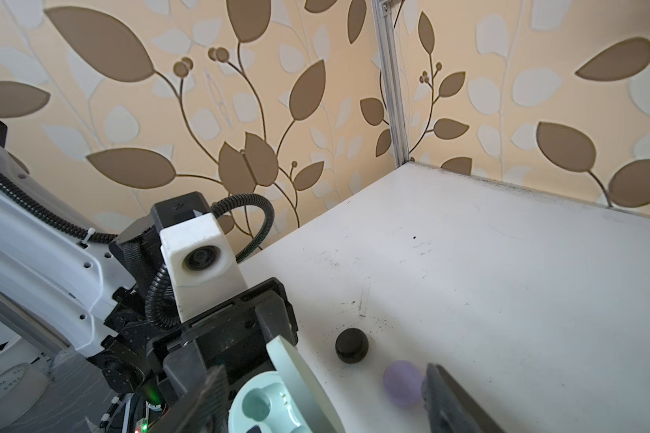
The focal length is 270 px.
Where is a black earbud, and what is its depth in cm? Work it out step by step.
Pixel: (351, 345)
Edges: (337, 355), (366, 336)
Size in the image = √((366 - 337)² + (355 - 336)²) = 35 px
True size ≈ 4.8 cm
Distance = focal length · true size / size in the image = 270 · 4.8 / 35 = 37.0 cm
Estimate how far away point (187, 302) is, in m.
0.18
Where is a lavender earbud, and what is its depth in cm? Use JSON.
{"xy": [403, 383], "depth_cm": 32.1}
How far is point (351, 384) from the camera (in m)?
0.36
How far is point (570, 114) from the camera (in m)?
0.47
